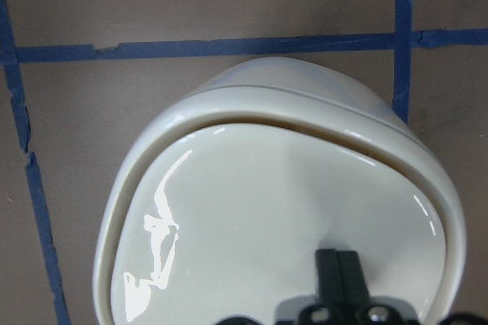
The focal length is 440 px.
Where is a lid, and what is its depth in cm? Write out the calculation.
Pixel: (234, 207)
Endpoints: (118, 243), (432, 209)
Span in the image = sqrt((432 - 118)**2 + (243 - 209)**2) = 316 px
Real span ~ 10.8 cm
Depth = focal length * real span / span in the image = 440 * 10.8 / 316 = 15.0 cm
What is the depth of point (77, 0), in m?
0.263
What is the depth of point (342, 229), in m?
0.151
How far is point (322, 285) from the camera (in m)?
0.132
